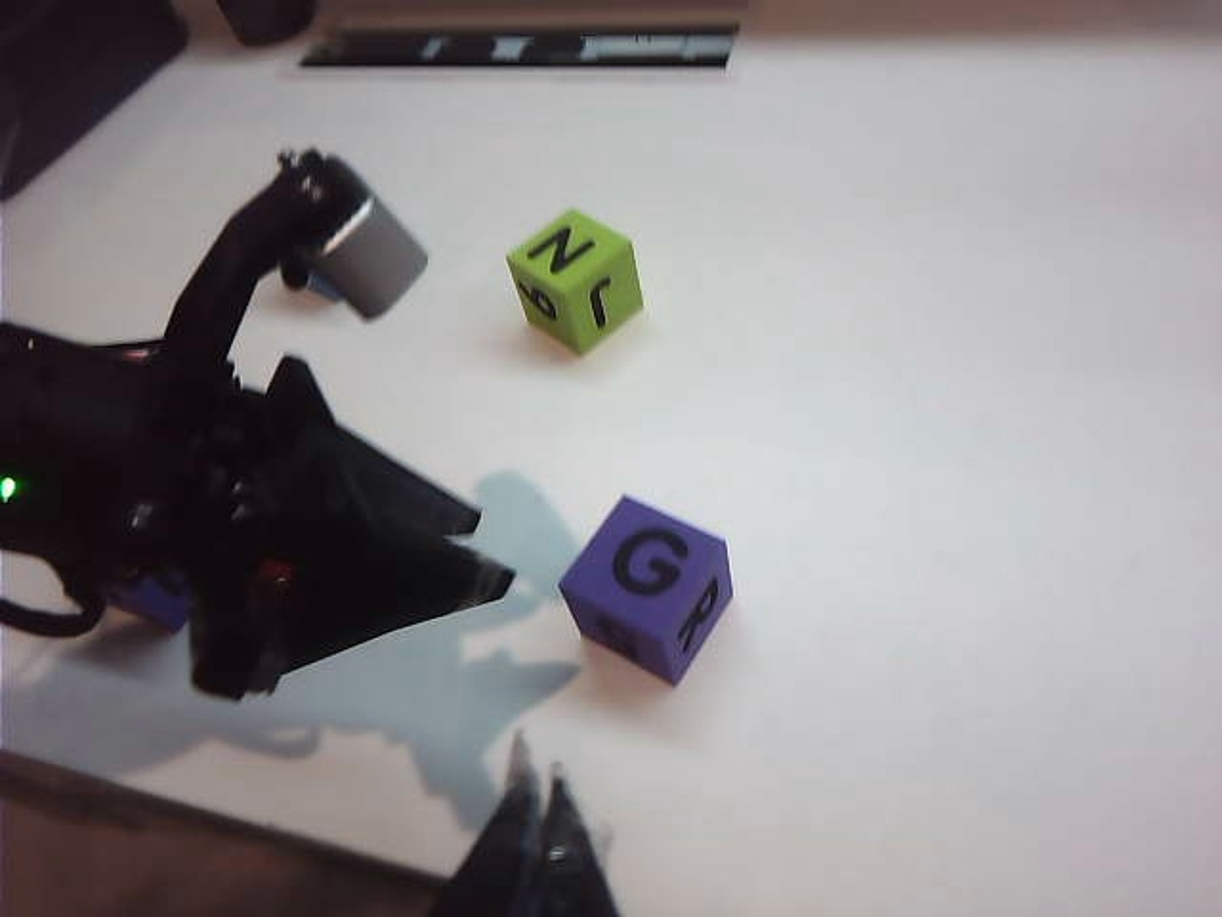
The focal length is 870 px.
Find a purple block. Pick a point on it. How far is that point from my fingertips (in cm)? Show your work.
Where the fingertips would meet: pixel (540, 793), depth ≈ 9.6 cm
Purple block: pixel (646, 591), depth ≈ 34.4 cm
Ahead = object depth − fingertip depth = 34.4 − 9.6 = 24.8 cm
Right of the fingertips ≈ 1.9 cm
Down from the fingertips ≈ 1.7 cm
Total distance = √(ahead² + right² + down²) = √(24.8² + 1.9² + 1.7²) = 24.9 cm
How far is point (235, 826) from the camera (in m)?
0.37
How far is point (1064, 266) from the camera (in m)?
0.48
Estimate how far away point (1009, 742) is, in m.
0.34
